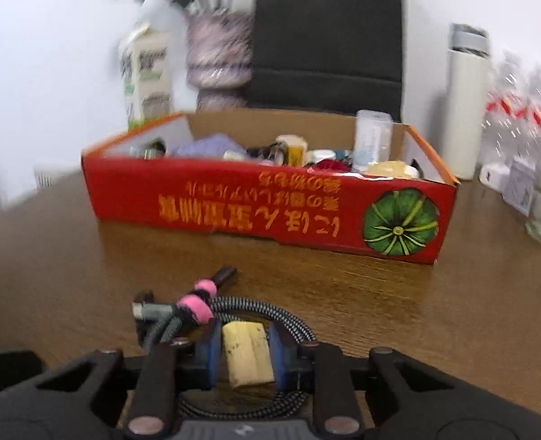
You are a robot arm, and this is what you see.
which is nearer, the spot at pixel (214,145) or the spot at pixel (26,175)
The spot at pixel (214,145)
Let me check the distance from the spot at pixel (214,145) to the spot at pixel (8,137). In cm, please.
About 124.9 cm
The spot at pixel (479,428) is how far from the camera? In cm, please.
About 4.6 cm
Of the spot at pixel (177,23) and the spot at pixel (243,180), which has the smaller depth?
The spot at pixel (243,180)
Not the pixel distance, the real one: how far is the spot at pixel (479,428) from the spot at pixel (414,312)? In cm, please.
About 16.6 cm
